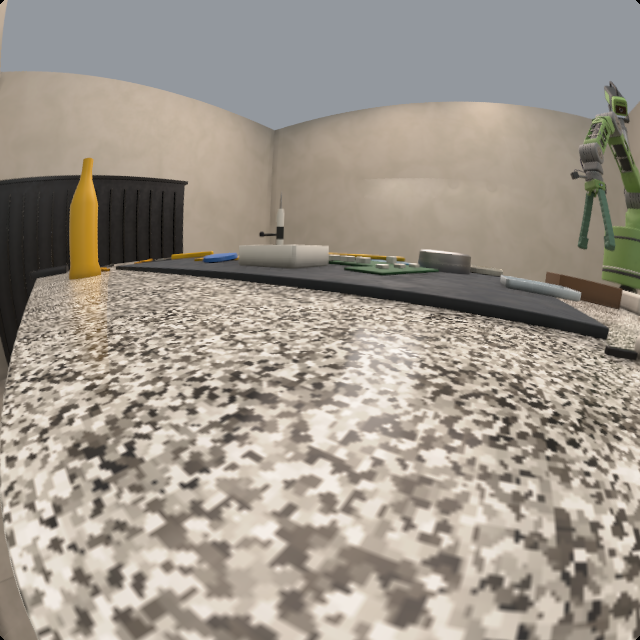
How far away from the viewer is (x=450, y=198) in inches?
91.48

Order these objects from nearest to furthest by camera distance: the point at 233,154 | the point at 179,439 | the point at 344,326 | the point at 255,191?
the point at 179,439
the point at 344,326
the point at 233,154
the point at 255,191

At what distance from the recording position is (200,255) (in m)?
1.093

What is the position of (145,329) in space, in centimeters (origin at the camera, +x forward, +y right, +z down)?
(16.9, -12.7, 0.7)

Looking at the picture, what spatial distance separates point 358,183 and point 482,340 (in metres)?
3.085

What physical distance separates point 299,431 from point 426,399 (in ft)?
0.173

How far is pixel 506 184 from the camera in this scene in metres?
1.973

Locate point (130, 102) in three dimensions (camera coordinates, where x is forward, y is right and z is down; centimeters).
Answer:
(151.7, -179.8, -206.3)

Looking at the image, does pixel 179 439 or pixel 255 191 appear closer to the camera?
pixel 179 439

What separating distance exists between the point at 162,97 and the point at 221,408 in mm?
3254

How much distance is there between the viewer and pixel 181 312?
8.63 inches

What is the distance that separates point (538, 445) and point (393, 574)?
0.067 meters

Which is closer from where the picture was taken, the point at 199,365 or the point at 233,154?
the point at 199,365

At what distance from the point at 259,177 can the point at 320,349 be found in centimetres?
371.6

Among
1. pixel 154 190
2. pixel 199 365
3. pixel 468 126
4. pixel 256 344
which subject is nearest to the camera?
pixel 199 365

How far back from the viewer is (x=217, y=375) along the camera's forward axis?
0.373ft

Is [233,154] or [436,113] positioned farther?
[233,154]

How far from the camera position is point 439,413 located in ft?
0.293

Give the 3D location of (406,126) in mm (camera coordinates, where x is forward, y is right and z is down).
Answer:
(2335, 947, -2118)

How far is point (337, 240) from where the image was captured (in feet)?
10.205

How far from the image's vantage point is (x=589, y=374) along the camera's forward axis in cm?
10.7

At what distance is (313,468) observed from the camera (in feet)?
0.213

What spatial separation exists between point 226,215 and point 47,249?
2.092 meters
